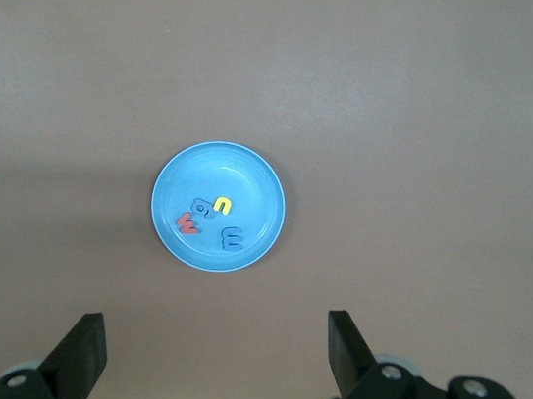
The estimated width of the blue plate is 20 cm.
